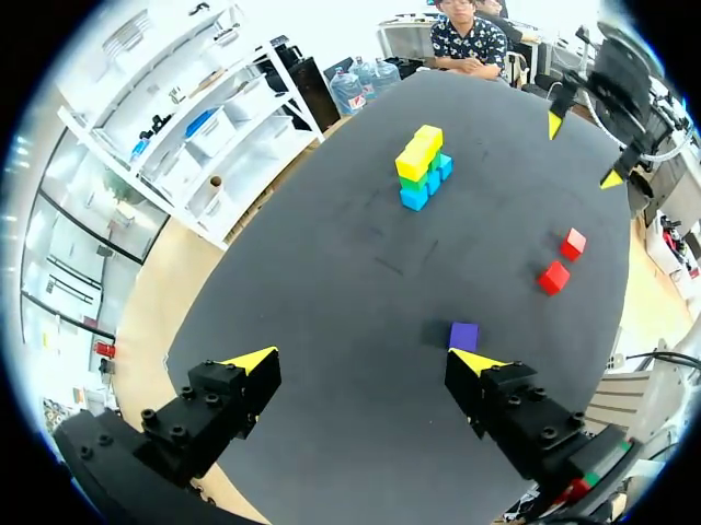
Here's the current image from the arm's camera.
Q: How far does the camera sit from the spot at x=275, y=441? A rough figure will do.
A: 25 cm
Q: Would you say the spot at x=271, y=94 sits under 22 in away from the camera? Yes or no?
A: no
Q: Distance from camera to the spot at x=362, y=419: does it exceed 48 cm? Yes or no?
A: no
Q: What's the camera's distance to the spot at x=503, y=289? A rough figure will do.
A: 25 cm
